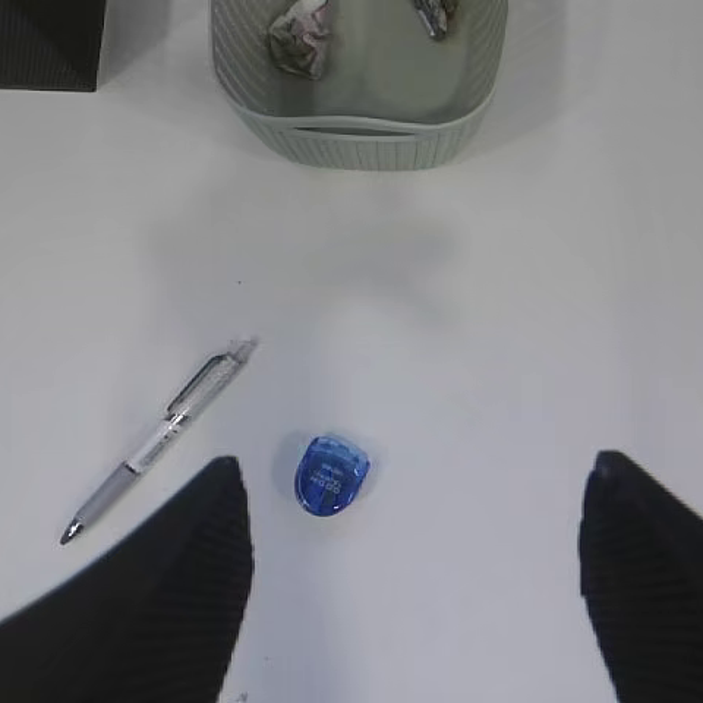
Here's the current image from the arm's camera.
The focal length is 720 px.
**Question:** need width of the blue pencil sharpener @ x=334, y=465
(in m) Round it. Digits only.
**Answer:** 0.04

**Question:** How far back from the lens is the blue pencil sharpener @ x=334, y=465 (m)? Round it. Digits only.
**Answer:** 0.40

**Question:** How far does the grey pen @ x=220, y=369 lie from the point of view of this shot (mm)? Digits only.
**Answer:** 418

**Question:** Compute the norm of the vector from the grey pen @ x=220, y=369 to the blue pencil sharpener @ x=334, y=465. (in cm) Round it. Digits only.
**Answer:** 9

